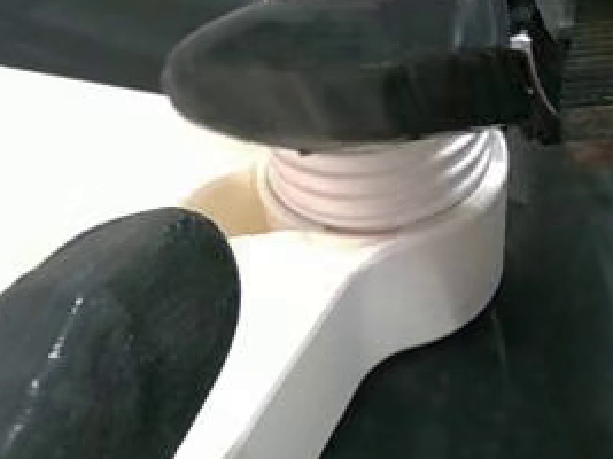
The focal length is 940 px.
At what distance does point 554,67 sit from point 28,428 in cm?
10.6

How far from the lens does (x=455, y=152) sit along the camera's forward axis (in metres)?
0.19

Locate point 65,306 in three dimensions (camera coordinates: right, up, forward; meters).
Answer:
(-0.018, -0.006, 0.075)

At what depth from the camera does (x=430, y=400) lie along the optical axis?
8.07 inches

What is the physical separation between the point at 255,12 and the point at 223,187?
0.06 meters

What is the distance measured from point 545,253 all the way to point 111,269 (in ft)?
0.54

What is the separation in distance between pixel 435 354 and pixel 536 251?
39mm

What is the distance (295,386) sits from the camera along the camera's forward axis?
0.17 meters

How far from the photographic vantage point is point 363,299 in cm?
19.2

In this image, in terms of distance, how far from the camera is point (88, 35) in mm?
331

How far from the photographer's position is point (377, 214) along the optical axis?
0.618 ft

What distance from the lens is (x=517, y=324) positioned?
215 mm

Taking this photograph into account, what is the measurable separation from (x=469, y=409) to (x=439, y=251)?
36 millimetres

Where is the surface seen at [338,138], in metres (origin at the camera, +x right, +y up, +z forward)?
(0.005, 0.014, 0.149)

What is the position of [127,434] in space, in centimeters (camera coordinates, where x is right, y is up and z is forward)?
(-1.4, -1.6, 7.6)

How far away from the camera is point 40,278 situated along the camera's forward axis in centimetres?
8.0

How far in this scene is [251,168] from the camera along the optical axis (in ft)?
0.70
